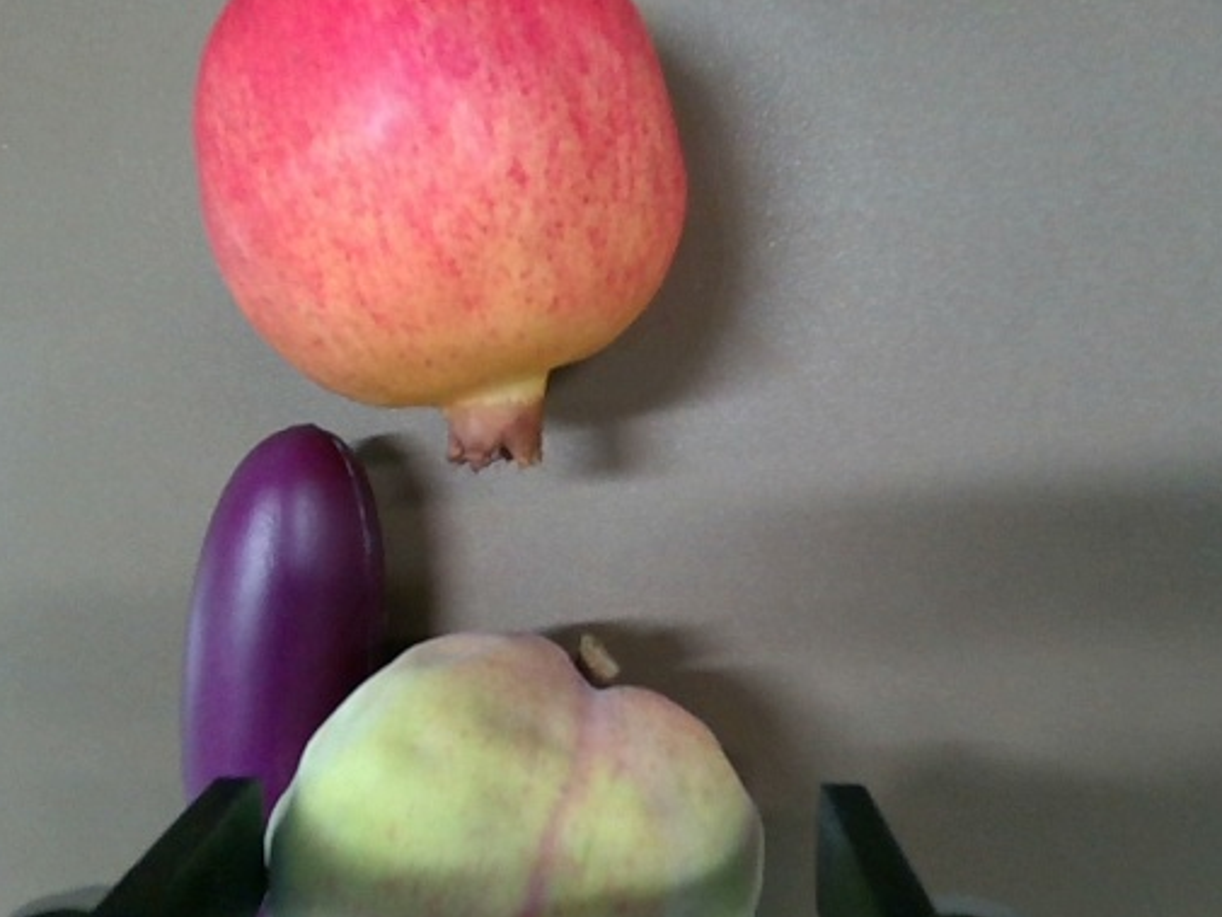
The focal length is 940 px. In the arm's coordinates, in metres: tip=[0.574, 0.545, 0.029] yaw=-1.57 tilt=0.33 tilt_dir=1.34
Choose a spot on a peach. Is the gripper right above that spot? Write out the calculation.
Peach: at (511, 848)
Where the gripper would land: (551, 804)
Error right in the image ≈ 0.008 m (measured in the arm's xy plane; from this camera angle, the point appears left of the landing spot)
Error up in the image ≈ 0.009 m (measured in the arm's xy plane; from this camera angle, the point appears below the landing spot)
Image right, in the arm's axes = (cos(yaw), sin(yaw)) = (cos(-1.57), sin(-1.57)) = (0.001, -1.000)
Image up, in the arm's axes = (-sin(yaw), cos(yaw)) = (1.000, 0.001)
Move = error right × image right + error up × image up = 0.008 × (0.001, -1.000) + 0.009 × (1.000, 0.001) = (0.009, -0.008) m
Goal = tip + move = (0.574, 0.545) + (0.009, -0.008) = (0.583, 0.537) m
Distance to move = √(0.009² + (-0.008)²) = 0.012 m
Lined up (within 0.02 m)? 0.012 < 0.02, so yes
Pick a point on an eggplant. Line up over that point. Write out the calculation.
Eggplant: at (281, 603)
Where the gripper would land: (551, 804)
Error right in the image ≈ -0.047 m
Error up in the image ≈ 0.036 m
Image right, in the arm's axes = (cos(yaw), sin(yaw)) = (cos(-1.57), sin(-1.57)) = (0.001, -1.000)
Image up, in the arm's axes = (-sin(yaw), cos(yaw)) = (1.000, 0.001)
Move = error right × image right + error up × image up = -0.047 × (0.001, -1.000) + 0.036 × (1.000, 0.001) = (0.036, 0.047) m
Goal = tip + move = (0.574, 0.545) + (0.036, 0.047) = (0.610, 0.592) m
Distance to move = √(0.036² + 0.047²) = 0.059 m
Lined up already (within 0.02 m)? 0.059 ≥ 0.02, so no
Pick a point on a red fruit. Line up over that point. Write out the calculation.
Red fruit: at (439, 148)
Where the gripper would land: (551, 804)
Error right in the image ≈ 0.003 m
Error up in the image ≈ 0.102 m
Image right, in the arm's axes = (cos(yaw), sin(yaw)) = (cos(-1.57), sin(-1.57)) = (0.001, -1.000)
Image up, in the arm's axes = (-sin(yaw), cos(yaw)) = (1.000, 0.001)
Move = error right × image right + error up × image up = 0.003 × (0.001, -1.000) + 0.102 × (1.000, 0.001) = (0.102, -0.003) m
Goal = tip + move = (0.574, 0.545) + (0.102, -0.003) = (0.676, 0.542) m
Distance to move = √(0.102² + (-0.003)²) = 0.102 m
Lined up already (within 0.02 m)? 0.102 ≥ 0.02, so no
